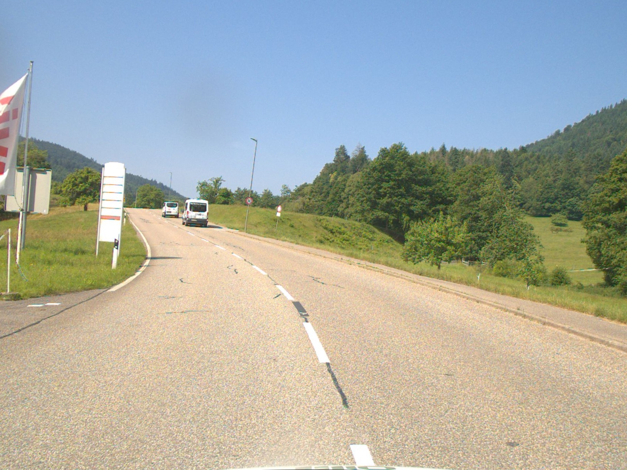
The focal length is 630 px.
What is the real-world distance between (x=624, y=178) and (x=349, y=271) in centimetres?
5176

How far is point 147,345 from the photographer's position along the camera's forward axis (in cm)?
821

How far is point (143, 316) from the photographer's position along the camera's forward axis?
10894 mm

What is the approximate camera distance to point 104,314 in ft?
35.9

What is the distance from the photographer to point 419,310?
11879 mm

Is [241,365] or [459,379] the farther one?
[241,365]

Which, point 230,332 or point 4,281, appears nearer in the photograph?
point 230,332

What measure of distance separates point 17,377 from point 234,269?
1427 centimetres

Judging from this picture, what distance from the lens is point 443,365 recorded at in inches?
285

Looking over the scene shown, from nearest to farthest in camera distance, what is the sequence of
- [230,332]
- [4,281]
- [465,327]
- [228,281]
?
[230,332] → [465,327] → [4,281] → [228,281]

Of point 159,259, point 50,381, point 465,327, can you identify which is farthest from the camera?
point 159,259

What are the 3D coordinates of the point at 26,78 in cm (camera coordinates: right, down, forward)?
(-806, -421, 1774)

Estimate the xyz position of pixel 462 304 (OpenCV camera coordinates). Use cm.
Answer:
(305, 136, 1299)

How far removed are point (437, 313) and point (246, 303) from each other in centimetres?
374

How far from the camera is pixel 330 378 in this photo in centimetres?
670

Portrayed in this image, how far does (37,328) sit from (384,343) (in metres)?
5.11

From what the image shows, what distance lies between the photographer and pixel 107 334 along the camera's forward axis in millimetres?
8953

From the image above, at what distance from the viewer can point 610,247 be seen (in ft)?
200

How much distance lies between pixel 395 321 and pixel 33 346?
557cm

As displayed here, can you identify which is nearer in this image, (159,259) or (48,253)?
(48,253)

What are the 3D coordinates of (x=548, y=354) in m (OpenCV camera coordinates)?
(2.98, 1.45, 8.07)

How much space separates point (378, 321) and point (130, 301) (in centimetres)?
521

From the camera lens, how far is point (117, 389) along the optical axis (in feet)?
19.7
